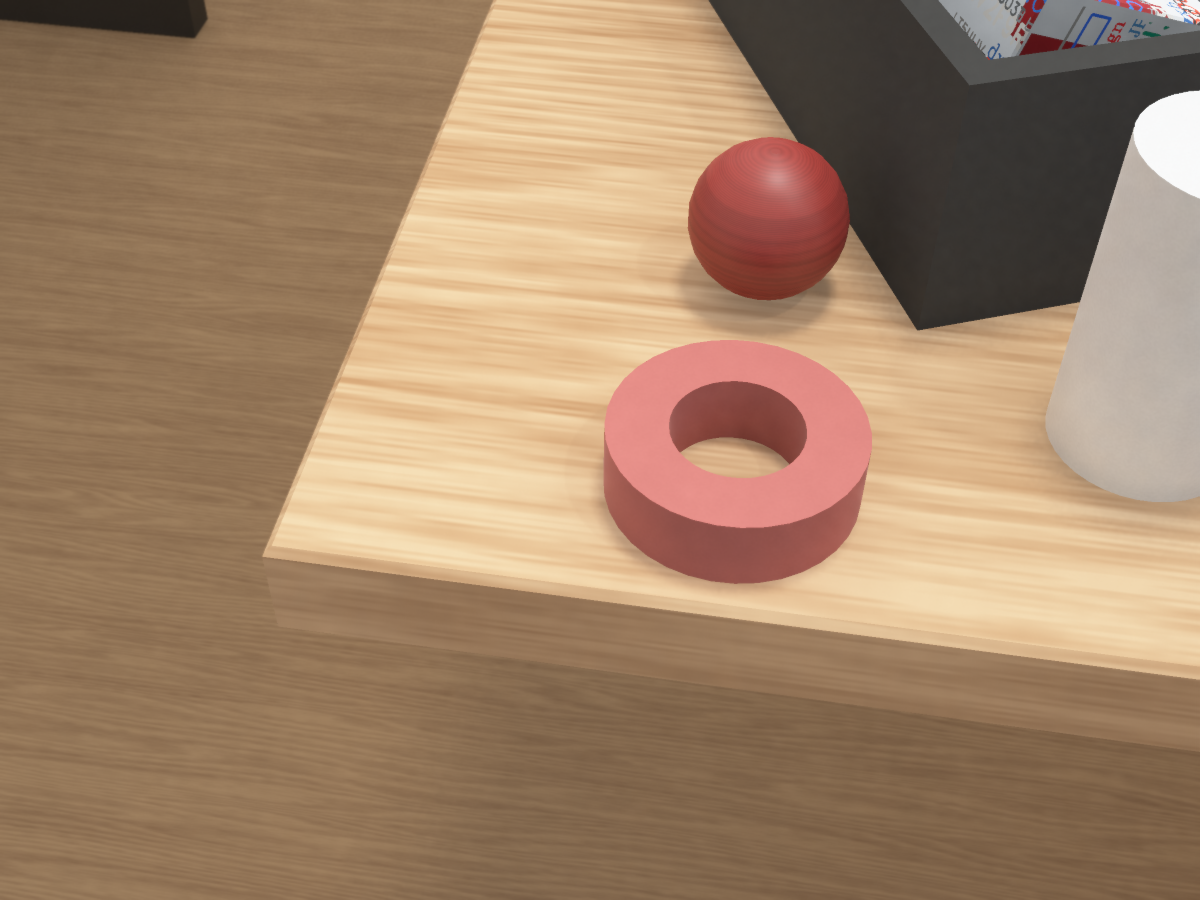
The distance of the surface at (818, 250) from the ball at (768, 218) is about 16 mm.
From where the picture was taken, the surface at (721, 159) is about 392 mm away.
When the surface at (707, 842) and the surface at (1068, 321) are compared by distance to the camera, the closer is the surface at (1068, 321).
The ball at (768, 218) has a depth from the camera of 380 mm.
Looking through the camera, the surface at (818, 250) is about 386 mm away.
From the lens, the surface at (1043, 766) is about 1054 mm away.
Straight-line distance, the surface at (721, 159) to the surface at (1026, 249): 83 mm.
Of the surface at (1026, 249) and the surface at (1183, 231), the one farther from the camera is the surface at (1026, 249).
